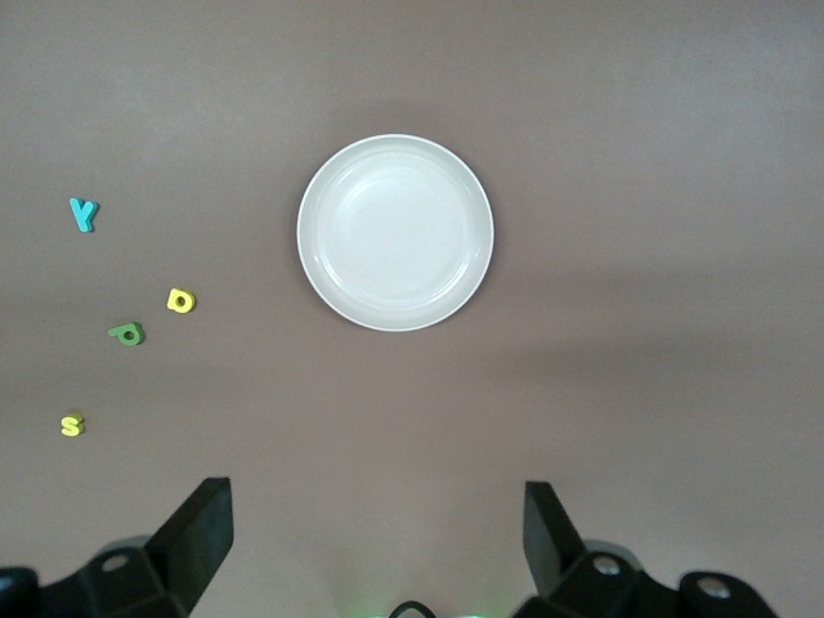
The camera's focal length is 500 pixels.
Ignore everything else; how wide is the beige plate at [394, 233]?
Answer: roughly 19.9 centimetres
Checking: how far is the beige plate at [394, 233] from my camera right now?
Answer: roughly 52.0 centimetres
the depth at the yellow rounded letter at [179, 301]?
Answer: roughly 54.2 centimetres
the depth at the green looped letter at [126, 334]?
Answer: roughly 54.9 centimetres
